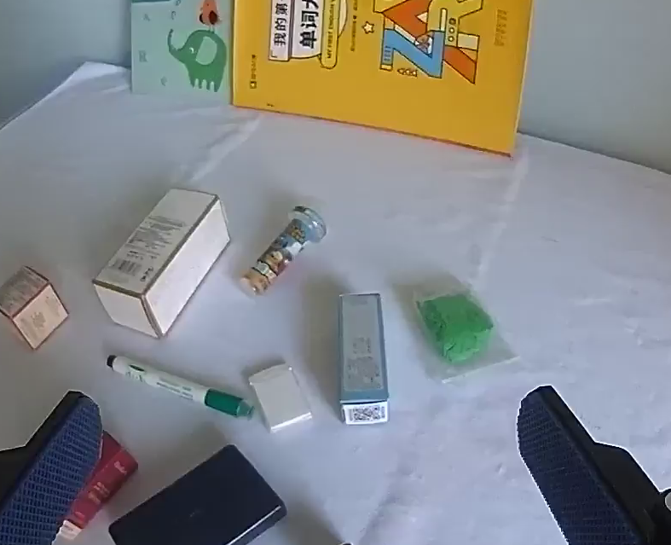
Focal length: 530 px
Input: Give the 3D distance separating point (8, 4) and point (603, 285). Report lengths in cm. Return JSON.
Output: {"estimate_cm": 102.5}
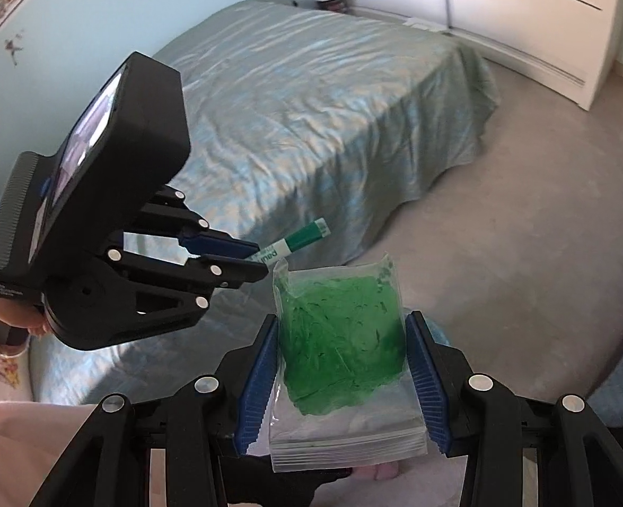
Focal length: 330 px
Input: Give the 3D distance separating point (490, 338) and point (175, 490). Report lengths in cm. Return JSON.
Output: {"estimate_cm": 90.6}
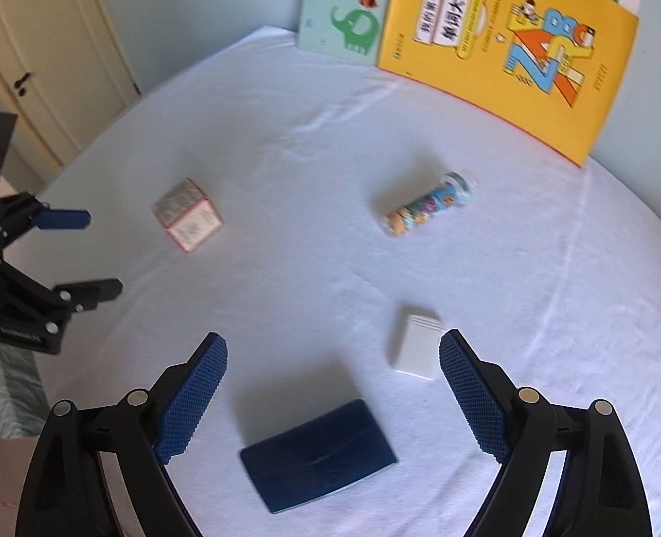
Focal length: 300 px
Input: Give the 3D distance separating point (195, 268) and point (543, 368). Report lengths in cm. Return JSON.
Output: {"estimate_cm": 29.9}
